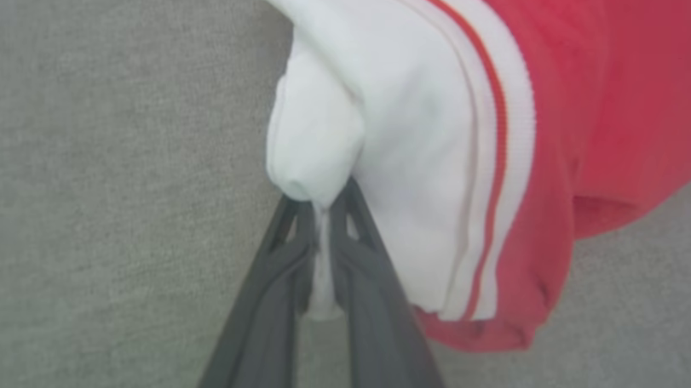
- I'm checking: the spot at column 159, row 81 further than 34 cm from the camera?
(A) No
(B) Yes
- A
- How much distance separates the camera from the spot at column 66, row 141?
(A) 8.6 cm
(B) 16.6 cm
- B
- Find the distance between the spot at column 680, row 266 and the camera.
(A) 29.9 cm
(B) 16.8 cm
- B
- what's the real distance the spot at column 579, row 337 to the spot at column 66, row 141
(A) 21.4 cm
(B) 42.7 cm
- A
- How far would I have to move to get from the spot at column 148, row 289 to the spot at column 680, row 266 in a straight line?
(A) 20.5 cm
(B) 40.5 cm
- A
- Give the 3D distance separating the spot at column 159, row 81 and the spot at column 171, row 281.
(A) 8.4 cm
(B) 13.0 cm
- A
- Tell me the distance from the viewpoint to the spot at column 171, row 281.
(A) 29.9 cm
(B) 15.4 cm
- B
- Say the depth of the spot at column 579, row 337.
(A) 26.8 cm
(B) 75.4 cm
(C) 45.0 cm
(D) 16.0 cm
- D
